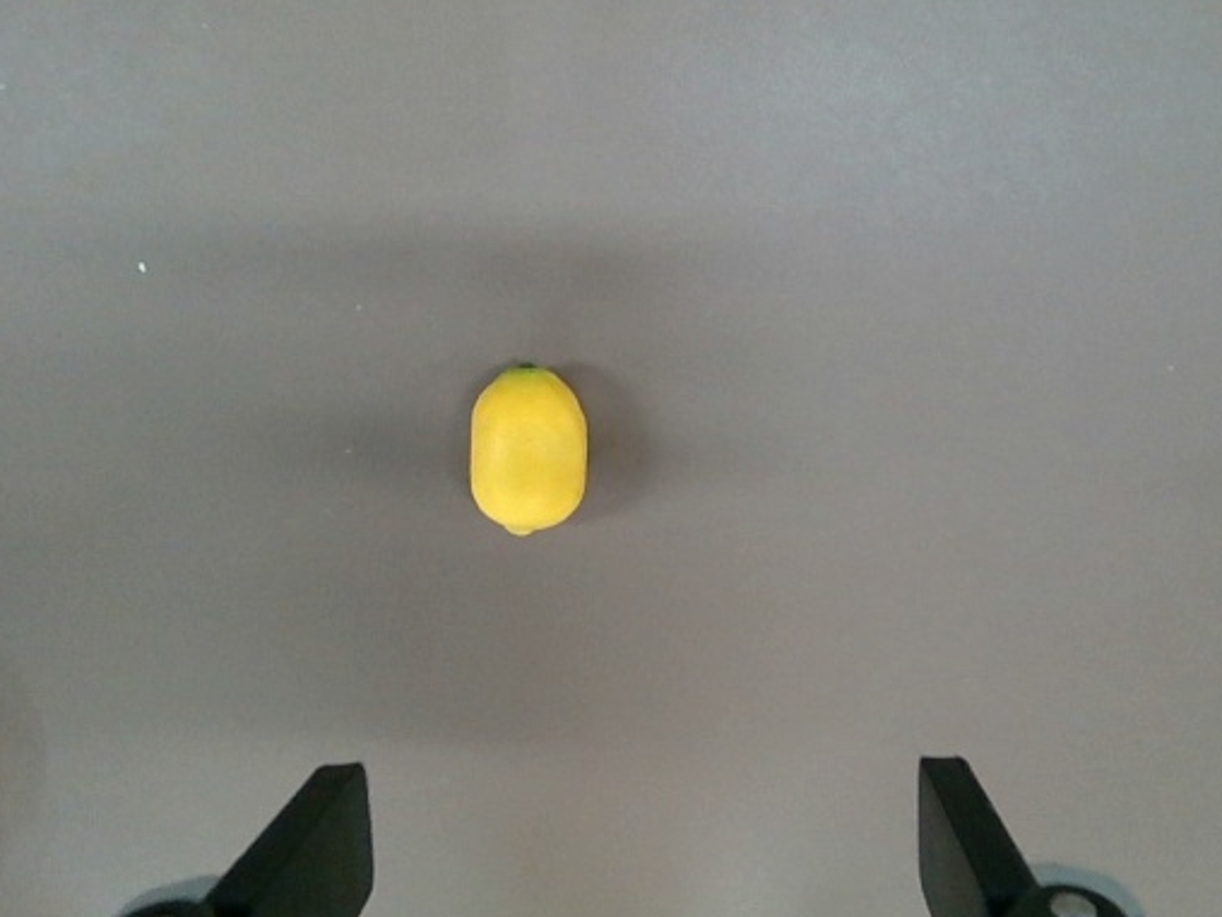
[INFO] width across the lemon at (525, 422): 5.8 cm.
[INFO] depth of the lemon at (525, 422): 46.7 cm.
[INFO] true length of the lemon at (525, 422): 8.7 cm.
